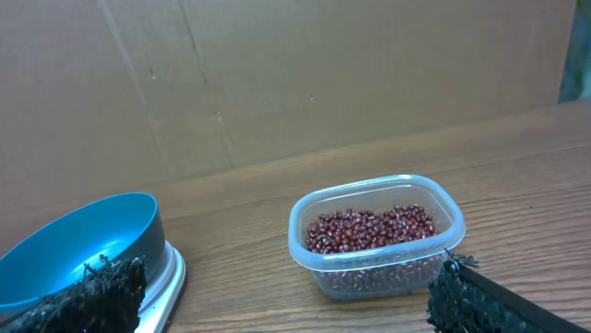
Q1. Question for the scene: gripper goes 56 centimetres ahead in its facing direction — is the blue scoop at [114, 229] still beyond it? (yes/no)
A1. No

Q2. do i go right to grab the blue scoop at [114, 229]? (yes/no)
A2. No

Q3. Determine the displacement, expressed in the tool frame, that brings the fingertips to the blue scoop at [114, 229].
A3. 23.8 centimetres left, 16.9 centimetres down and 24.9 centimetres forward

